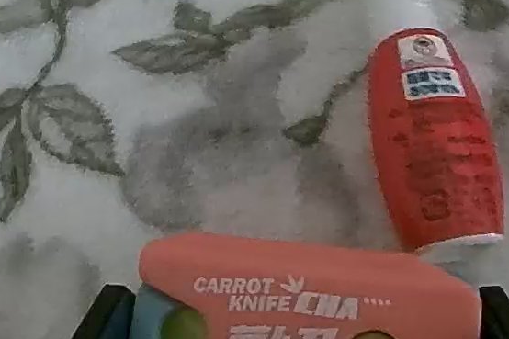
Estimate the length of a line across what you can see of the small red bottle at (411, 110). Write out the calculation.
True size: about 2.6 cm
Opposite edges: (368, 121), (478, 95)
Apparent size = sqrt((478 - 368)^2 + (121 - 95)^2) = 113 px
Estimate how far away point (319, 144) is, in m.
0.140
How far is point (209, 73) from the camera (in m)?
0.150
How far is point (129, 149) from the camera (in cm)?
14.4
